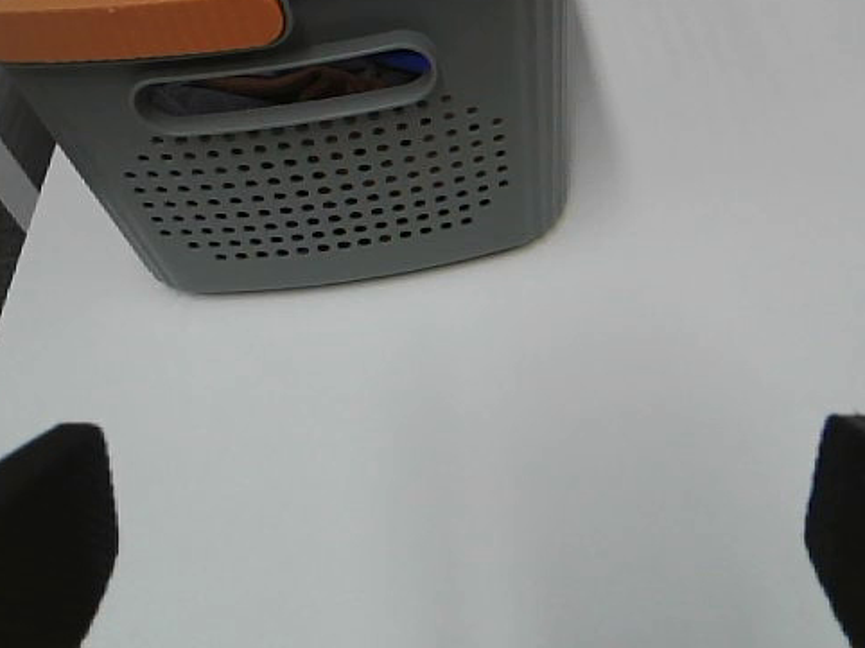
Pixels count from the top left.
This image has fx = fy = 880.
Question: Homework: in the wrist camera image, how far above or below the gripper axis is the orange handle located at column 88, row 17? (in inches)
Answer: The TCP, moving up or down in the tool frame to center on the orange handle located at column 88, row 17, needs to go 1.5 inches up.

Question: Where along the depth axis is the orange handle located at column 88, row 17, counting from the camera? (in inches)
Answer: The orange handle located at column 88, row 17 has a depth from the camera of 12.3 inches.

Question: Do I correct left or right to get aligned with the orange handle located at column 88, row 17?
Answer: To reach the orange handle located at column 88, row 17, the hand has to go left.

